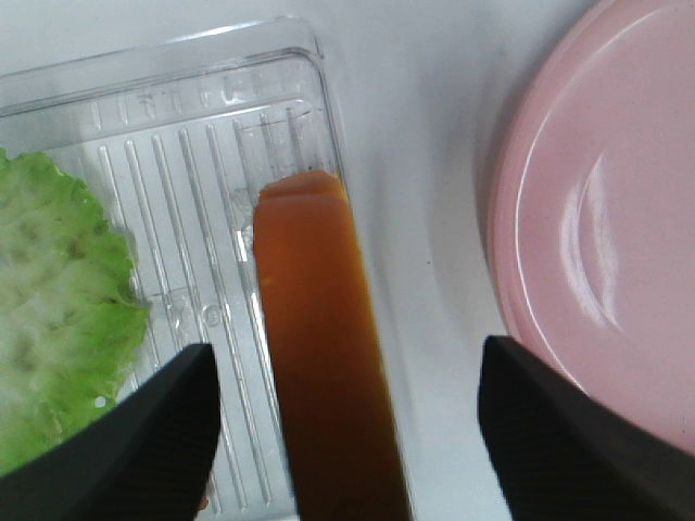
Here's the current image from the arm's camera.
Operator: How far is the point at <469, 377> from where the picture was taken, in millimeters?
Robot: 228
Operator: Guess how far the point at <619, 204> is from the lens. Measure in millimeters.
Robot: 217
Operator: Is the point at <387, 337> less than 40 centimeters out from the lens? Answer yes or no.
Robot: Yes
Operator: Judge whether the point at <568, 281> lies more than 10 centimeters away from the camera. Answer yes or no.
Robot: Yes
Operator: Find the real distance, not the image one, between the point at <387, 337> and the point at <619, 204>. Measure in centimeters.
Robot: 10.8
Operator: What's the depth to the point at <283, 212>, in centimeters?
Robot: 9.7
